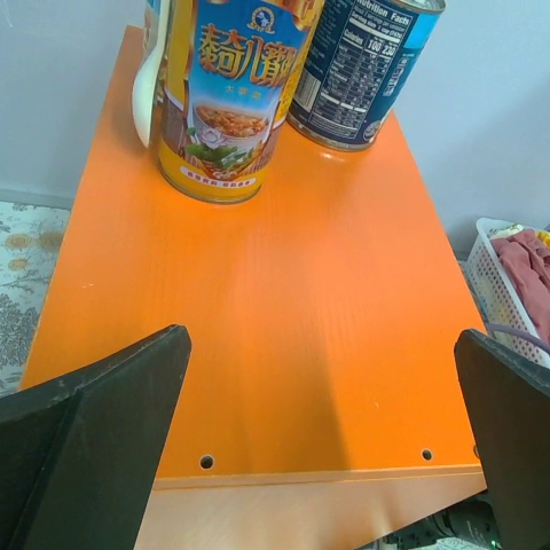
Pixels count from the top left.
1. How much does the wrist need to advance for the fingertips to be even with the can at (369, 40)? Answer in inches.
8.4 in
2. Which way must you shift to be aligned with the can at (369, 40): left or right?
right
